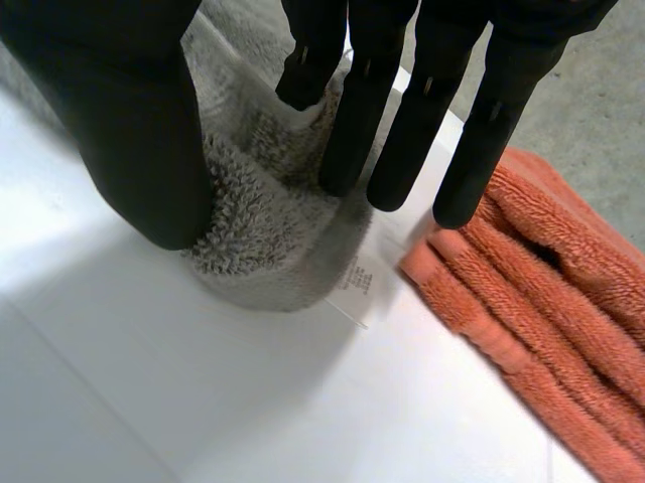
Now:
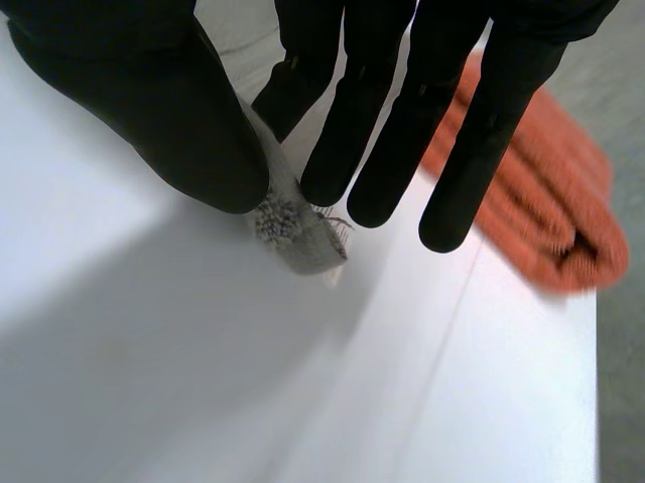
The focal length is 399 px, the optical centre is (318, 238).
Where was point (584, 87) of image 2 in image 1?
[593, 185]
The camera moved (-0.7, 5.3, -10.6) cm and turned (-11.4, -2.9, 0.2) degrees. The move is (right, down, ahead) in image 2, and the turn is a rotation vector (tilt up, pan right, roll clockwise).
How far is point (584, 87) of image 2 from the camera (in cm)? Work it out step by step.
Same point in image 1: (593, 185)
Lens distortion: small
Without the rotation = (593, 185) rotated by (11.4, 2.9, -0.2) degrees = (638, 96)
Shift in x = 638 − 584 = 54 px
Pixels from centre = 638 − 318 = 320 px
Depth = (focal length × move right − pixels from centre × move ahead) / shift = (399 × (-0.7) − 320 × (-10.6)) / 54 = (-279.3 − (-3392)) / 54 = 3112.7 / 54 = 57.6 cm
